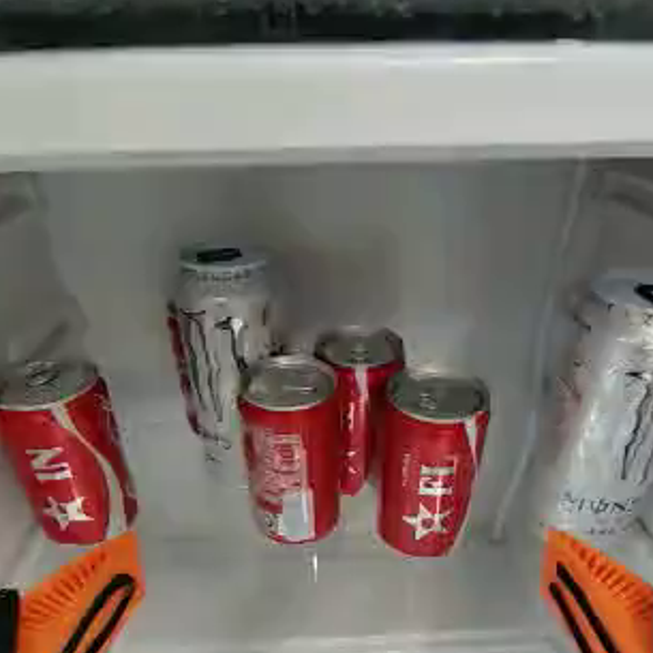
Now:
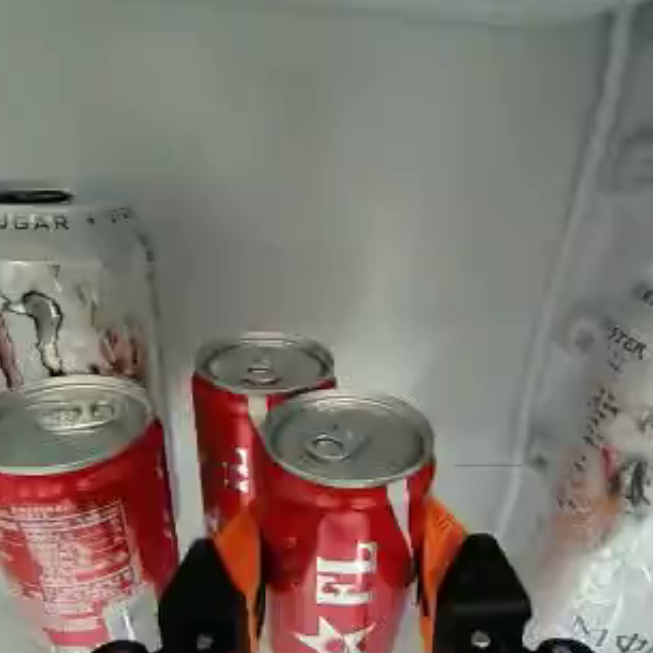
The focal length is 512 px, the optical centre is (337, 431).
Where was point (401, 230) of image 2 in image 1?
[439, 241]
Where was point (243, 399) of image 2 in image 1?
[351, 371]
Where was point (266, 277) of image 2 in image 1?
[342, 282]
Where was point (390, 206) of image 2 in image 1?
[431, 225]
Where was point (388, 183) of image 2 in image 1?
[429, 209]
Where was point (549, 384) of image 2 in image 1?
[555, 346]
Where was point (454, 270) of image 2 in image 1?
[479, 267]
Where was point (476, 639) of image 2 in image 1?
moved
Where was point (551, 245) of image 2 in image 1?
[551, 243]
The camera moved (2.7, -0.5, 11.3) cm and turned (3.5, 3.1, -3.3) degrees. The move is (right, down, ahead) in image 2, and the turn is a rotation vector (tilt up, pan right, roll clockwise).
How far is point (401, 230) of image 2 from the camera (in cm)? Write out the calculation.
In image 1: (439, 241)
Lens distortion: small
Corrected for the turn = (439, 241) rotated by (-3.5, -3.1, 3.3) degrees = (418, 283)
Parallax in y = 283 - 230 = 53 px
Pixels from centre = 283 - 431 = -148 px
Depth = (focal length * move down - pixels from centre * move ahead) / parallax = (512 * (-0.5) - (-148) * 11.3) / 53 = (-256 - (-1672.4)) / 53 = 1416.4 / 53 = 26.7 cm
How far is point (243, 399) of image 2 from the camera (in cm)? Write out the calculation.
In image 1: (351, 371)
Lens distortion: small
Corrected for the turn = (351, 371) rotated by (-3.5, -3.1, 3.3) degrees = (326, 403)
Parallax in x = 326 - 243 = 83 px
Pixels from centre = 326 - 337 = -11 px
Depth = (focal length * move right - pixels from centre * move ahead) / parallax = (512 * 2.7 - (-11) * 11.3) / 83 = (1382.4 - (-124.3)) / 83 = 1506.7 / 83 = 18.2 cm
